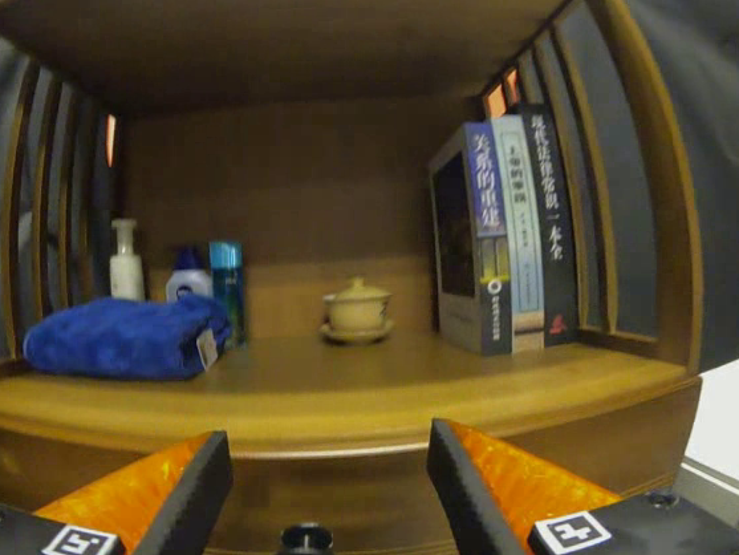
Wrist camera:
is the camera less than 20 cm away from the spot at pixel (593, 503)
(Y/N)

Y.

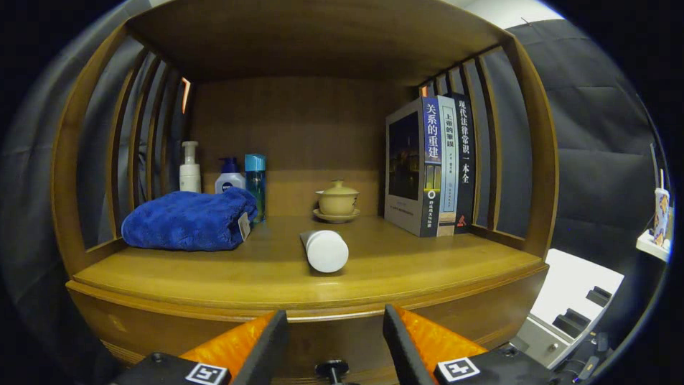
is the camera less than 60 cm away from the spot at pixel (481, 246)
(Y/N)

Y.

